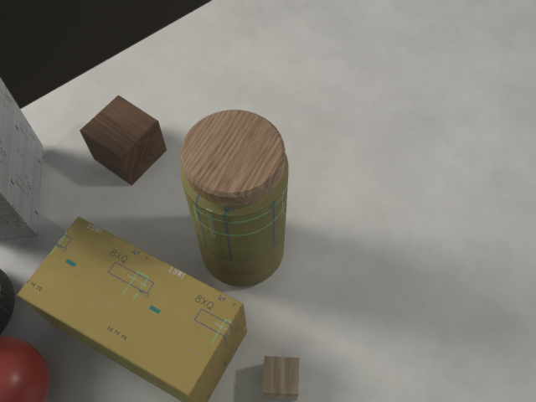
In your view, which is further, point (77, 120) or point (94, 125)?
point (77, 120)

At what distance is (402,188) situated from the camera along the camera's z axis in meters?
0.495

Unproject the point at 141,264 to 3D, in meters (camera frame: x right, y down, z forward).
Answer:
(-0.085, 0.043, 0.386)

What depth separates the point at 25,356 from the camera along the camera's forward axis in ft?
1.242

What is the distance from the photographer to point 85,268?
1.261ft

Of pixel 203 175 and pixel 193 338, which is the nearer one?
pixel 203 175

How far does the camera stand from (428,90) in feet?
1.793

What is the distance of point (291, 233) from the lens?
47.5cm

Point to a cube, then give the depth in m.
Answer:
(280, 378), 0.395 m

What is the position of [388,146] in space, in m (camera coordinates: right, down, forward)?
(0.109, -0.050, 0.516)

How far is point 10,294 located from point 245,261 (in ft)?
0.609

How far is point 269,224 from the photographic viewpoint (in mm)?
366

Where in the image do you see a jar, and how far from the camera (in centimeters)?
(237, 194), 32.3 centimeters

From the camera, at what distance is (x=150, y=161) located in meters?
0.499

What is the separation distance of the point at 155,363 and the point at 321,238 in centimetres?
17.9

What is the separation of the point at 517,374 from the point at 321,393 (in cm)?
14.6

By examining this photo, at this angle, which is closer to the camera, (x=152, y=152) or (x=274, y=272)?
(x=274, y=272)

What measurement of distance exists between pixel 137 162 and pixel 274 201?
0.598ft

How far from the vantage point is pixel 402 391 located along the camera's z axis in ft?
1.361
